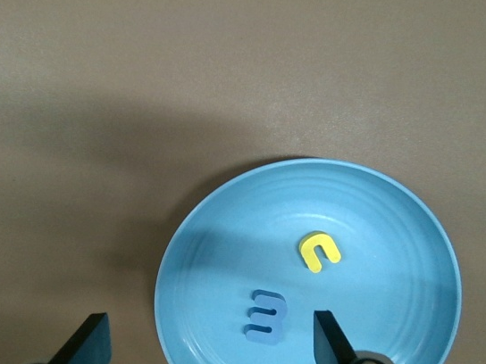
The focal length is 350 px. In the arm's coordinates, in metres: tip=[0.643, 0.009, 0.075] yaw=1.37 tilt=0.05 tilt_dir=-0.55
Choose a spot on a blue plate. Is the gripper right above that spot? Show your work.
Blue plate: pixel (392, 289)
Going straight down, the gripper lands at: (219, 262)
Offset right in the picture ≈ 0.119 m
Offset up in the picture ≈ -0.022 m
Picture right, in the arm's axes = (cos(yaw), sin(yaw)) = (cos(1.37), sin(1.37)) = (0.199, 0.980)
Picture up, in the arm's axes = (-sin(yaw), cos(yaw)) = (-0.980, 0.199)
Move = offset right × picture right + offset up × picture up = 0.119 × (0.199, 0.980) + (-0.022) × (-0.980, 0.199) = (0.045, 0.112) m
Target = tip + move = (0.643, 0.009) + (0.045, 0.112) = (0.688, 0.121) m
Distance to move = √(0.045² + 0.112²) = 0.121 m
Lined up (within 0.02 m)? 0.121 ≥ 0.02, so no
